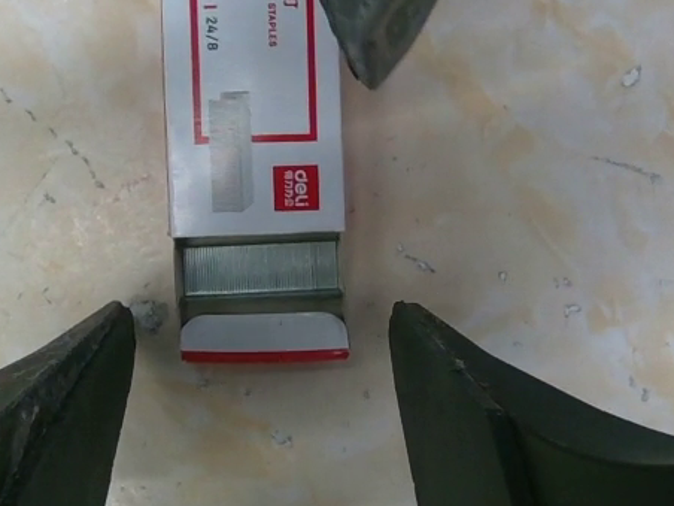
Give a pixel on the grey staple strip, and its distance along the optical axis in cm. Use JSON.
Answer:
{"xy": [258, 276], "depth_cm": 14.9}

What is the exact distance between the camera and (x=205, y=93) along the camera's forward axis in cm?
13.6

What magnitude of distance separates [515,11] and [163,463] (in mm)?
137

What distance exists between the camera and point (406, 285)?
157 mm

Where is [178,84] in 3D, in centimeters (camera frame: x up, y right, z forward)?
(3.6, -3.4, 13.5)

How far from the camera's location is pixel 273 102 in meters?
0.140

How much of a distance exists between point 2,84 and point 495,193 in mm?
119

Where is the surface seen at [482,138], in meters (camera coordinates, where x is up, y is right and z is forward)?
(0.028, 0.035, 0.157)

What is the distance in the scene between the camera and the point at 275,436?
0.155m

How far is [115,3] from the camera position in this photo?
144 mm

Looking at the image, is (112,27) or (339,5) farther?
(112,27)

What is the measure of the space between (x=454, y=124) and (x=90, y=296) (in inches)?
3.75

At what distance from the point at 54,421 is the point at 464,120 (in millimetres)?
112

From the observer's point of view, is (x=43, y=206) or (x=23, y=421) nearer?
(x=23, y=421)

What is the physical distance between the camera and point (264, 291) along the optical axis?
0.491 ft

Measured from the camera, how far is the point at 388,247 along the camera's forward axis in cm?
15.6

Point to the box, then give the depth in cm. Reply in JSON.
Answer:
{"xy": [251, 90], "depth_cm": 13.9}

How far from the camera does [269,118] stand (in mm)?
140

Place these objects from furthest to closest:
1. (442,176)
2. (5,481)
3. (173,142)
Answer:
(442,176) > (173,142) > (5,481)
